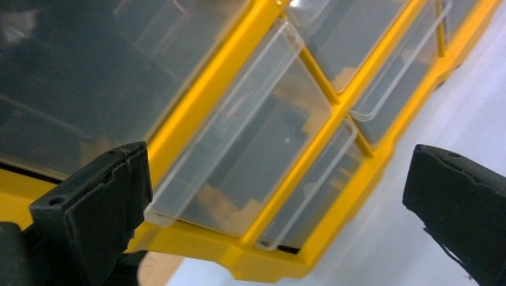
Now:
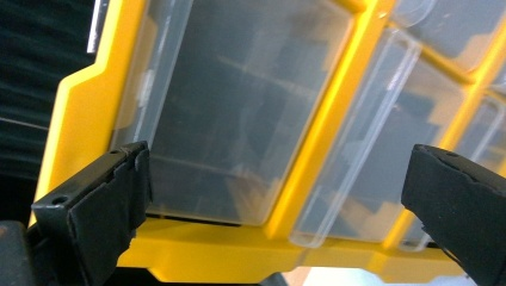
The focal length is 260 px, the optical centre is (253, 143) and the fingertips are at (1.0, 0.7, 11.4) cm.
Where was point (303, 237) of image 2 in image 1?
[157, 216]
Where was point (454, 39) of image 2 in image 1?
[333, 64]
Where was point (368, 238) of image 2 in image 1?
[228, 232]
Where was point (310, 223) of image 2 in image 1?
[165, 202]
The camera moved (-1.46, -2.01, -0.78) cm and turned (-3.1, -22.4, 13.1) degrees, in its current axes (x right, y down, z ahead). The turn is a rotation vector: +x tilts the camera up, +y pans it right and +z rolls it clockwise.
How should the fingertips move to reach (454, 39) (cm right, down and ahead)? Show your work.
Match in image 1: (333, 64)
Lens distortion: small
Without the rotation = (333, 64) rotated by (3.1, 22.4, -13.1) degrees = (440, -5)
Parallax in y = -5 - 39 = -44 px
Pixels from centre = -5 - 143 = -148 px
Depth = (focal length * move down - pixels from centre * move ahead) / parallax = (260 * (-2.01) - (-148) * (-0.78)) / (-44) = (-522.6 - 115.44) / (-44) = -638.04 / (-44) = 14.5 cm
Right of the camera = (x - centre x) * depth / focal length = (454 - 253) * 14.5 / 260 = 11.2 cm
Down from the camera = (y - centre y) * depth / focal length = (39 - 143) * 14.5 / 260 = -5.8 cm
Offset = (right, down, depth) - fingertips = (11.2, -5.8, 14.5) - (1.0, 0.7, 11.4) = (10.2, -6.5, 3.1) cm
Between the fingers? no
